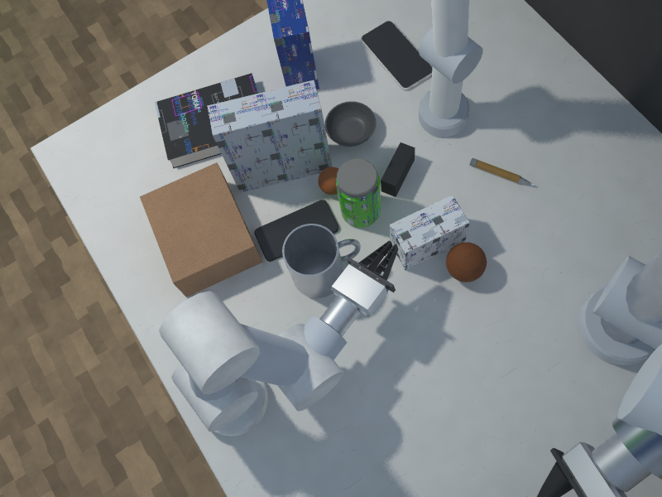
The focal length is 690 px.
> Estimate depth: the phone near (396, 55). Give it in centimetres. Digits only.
134
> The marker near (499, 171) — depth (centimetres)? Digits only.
122
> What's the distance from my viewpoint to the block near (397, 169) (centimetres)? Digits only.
121
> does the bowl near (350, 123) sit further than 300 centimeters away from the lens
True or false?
false
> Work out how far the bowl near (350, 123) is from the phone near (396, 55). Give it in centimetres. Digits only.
17
